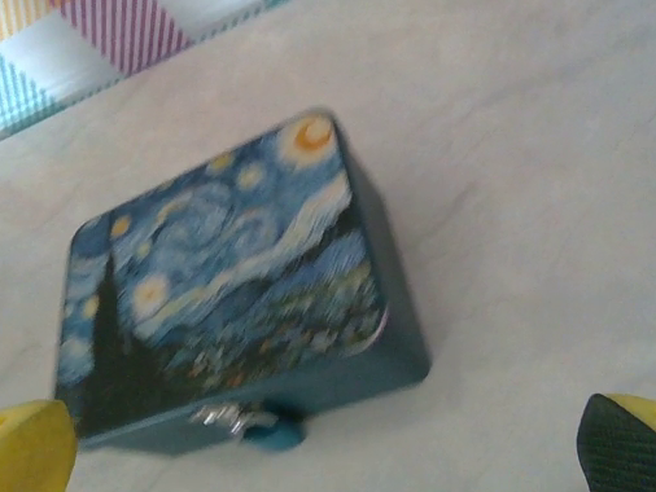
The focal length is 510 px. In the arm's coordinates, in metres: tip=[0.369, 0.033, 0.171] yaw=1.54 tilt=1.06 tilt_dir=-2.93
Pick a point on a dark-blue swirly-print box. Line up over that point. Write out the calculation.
Dark-blue swirly-print box: pixel (223, 290)
Spot straight below the gripper: (477, 491)
Offset right in the picture ≈ -0.087 m
Offset up in the picture ≈ 0.080 m
Picture right, in the arm's axes = (cos(yaw), sin(yaw)) = (cos(1.54), sin(1.54)) = (0.031, 1.000)
Picture up, in the arm's axes = (-sin(yaw), cos(yaw)) = (-1.000, 0.031)
Move = offset right * picture right + offset up * picture up = -0.087 * (0.031, 1.000) + 0.080 * (-1.000, 0.031) = (-0.083, -0.085) m
Goal = tip + move = (0.369, 0.033) + (-0.083, -0.085) = (0.286, -0.052) m
Length of the move = sqrt((-0.083)^2 + (-0.085)^2) = 0.119 m
Lined up before the move (within 0.02 m)? 0.119 >= 0.02, so no
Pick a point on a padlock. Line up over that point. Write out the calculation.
Padlock: pixel (269, 429)
Spot straight below the gripper: (477, 491)
Offset right in the picture ≈ -0.089 m
Offset up in the picture ≈ 0.028 m
Picture right, in the arm's axes = (cos(yaw), sin(yaw)) = (cos(1.54), sin(1.54)) = (0.031, 1.000)
Picture up, in the arm's axes = (-sin(yaw), cos(yaw)) = (-1.000, 0.031)
Move = offset right * picture right + offset up * picture up = -0.089 * (0.031, 1.000) + 0.028 * (-1.000, 0.031) = (-0.031, -0.088) m
Goal = tip + move = (0.369, 0.033) + (-0.031, -0.088) = (0.338, -0.055) m
Length of the move = sqrt((-0.031)^2 + (-0.088)^2) = 0.093 m
Lined up before the move (within 0.02 m)? 0.093 >= 0.02, so no
